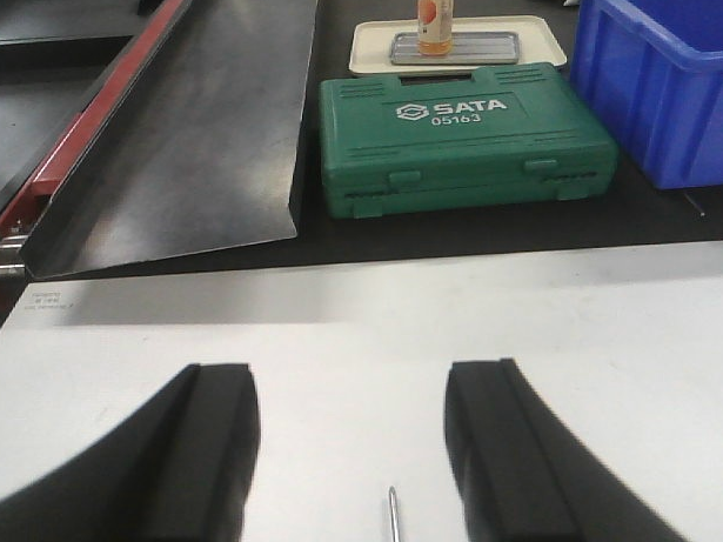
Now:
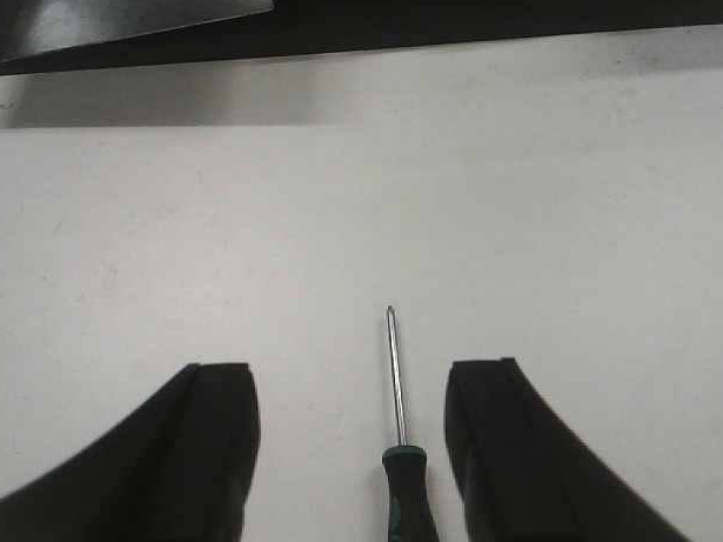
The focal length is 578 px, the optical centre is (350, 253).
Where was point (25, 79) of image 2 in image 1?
[84, 284]
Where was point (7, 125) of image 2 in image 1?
[67, 322]
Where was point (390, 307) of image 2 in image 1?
[392, 487]
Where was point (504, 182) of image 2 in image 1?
hidden
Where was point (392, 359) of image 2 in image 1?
[392, 538]
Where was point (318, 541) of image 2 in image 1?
out of view
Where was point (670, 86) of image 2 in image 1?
[622, 295]
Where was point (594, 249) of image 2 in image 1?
hidden
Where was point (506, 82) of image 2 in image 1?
[485, 290]
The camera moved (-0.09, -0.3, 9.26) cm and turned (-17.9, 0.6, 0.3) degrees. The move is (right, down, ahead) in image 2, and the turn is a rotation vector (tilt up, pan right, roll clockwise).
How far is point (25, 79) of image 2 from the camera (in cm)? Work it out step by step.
Same point in image 1: (84, 284)
Lens distortion: small
Without the rotation = (84, 284) rotated by (17.9, -0.6, -0.3) degrees = (67, 101)
Shift in x = 67 − 25 = 42 px
Pixels from centre = 67 − 350 = -283 px
Depth = (focal length × move right − pixels from centre × move ahead) / shift = (578 × (-0.09) − (-283) × 9.26) / 42 = (-52.02 − (-2620.58)) / 42 = 2568.56 / 42 = 61.2 cm
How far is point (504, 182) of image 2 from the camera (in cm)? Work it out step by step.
Same point in image 1: hidden, so can't triangulate
Estimated depth ≈ 48.5 cm
